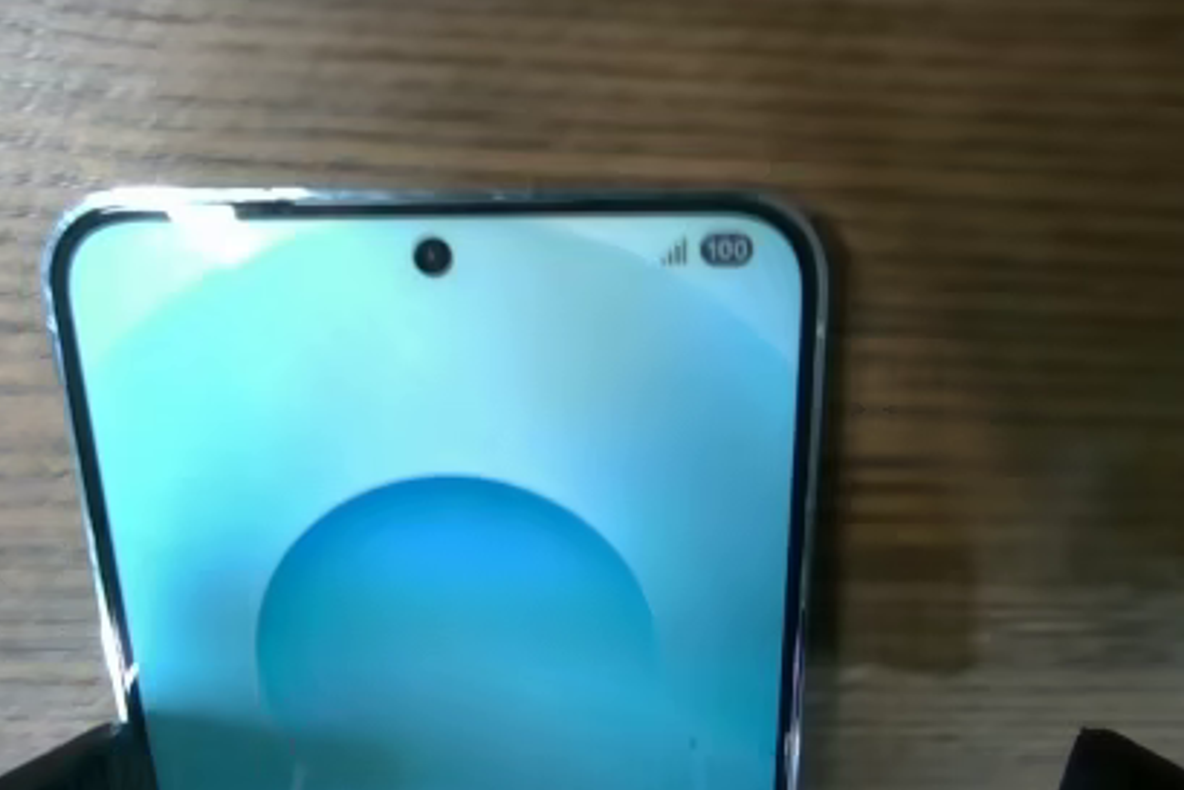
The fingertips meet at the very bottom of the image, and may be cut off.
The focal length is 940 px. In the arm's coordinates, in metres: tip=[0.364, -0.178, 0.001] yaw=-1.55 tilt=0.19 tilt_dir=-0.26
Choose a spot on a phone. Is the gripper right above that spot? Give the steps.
Phone: pixel (441, 409)
Spot straight below the gripper: (609, 735)
Error right in the picture ≈ -0.016 m
Error up in the picture ≈ 0.036 m
Picture right, in the arm's axes = (cos(yaw), sin(yaw)) = (cos(-1.55), sin(-1.55)) = (0.021, -1.000)
Picture up, in the arm's axes = (-sin(yaw), cos(yaw)) = (1.000, 0.021)
Move = error right × picture right + error up × picture up = -0.016 × (0.021, -1.000) + 0.036 × (1.000, 0.021) = (0.036, 0.017) m
Target = tip + move = (0.364, -0.178) + (0.036, 0.017) = (0.400, -0.161) m
Length of the move = √(0.036² + 0.017²) = 0.040 m
Lined up (within 0.02 m)? 0.040 ≥ 0.02, so no
